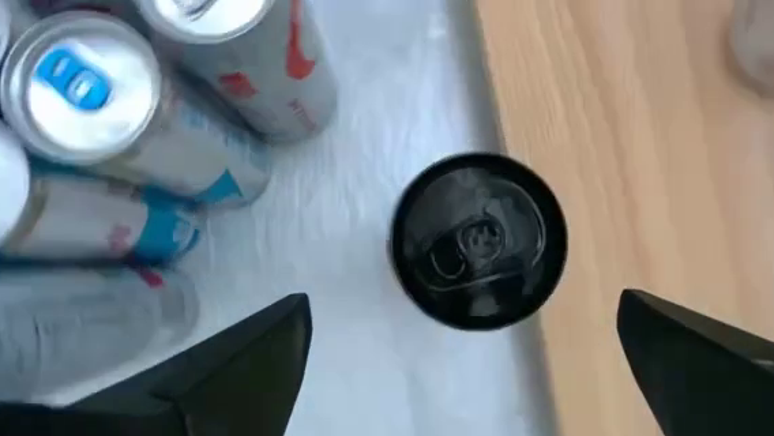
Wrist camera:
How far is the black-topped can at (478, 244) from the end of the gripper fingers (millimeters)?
Around 32 millimeters.
